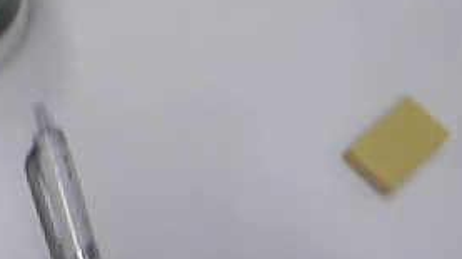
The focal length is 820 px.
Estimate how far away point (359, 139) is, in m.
0.287
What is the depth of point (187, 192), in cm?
28.3
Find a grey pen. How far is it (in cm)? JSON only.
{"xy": [50, 167], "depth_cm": 27.4}
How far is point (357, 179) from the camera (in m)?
0.291
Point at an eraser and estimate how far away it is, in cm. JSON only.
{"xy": [407, 137], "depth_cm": 28.8}
